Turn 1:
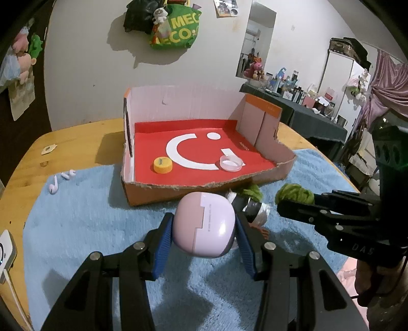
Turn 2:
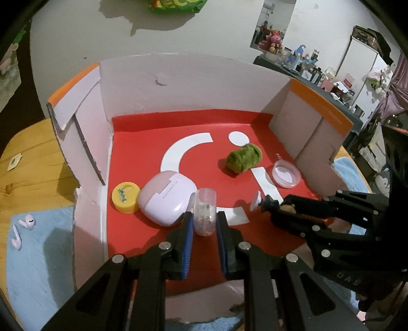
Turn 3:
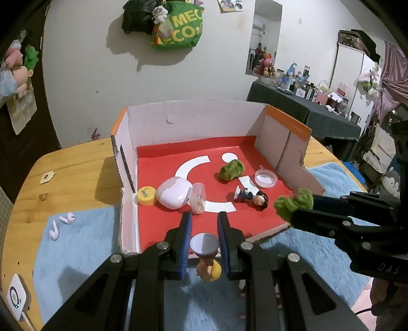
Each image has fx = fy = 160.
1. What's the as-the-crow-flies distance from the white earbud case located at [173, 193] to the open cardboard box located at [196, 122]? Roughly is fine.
They're about 0.15 metres apart.
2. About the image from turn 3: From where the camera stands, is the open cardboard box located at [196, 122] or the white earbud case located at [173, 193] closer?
The white earbud case is in front.
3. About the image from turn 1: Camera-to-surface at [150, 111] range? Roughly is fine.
About 0.30 metres.
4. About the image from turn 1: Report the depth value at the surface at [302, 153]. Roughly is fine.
Somewhere near 0.38 metres.
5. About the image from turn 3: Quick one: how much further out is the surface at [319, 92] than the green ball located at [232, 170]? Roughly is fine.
The surface at [319, 92] sits 0.80 metres further back.
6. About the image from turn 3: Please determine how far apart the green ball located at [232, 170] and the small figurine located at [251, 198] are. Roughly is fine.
Straight line: 0.05 metres.
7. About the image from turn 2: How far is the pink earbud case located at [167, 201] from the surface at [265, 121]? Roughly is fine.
Somewhere around 0.22 metres.
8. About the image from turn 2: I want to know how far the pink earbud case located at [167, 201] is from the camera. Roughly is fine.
The depth is 0.12 metres.
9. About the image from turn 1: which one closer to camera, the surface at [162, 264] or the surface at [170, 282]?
I'd say the surface at [162, 264].
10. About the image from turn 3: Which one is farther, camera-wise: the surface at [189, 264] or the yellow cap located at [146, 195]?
The yellow cap located at [146, 195] is deeper.
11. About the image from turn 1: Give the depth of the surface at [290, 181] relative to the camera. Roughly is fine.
Maybe 0.28 metres.
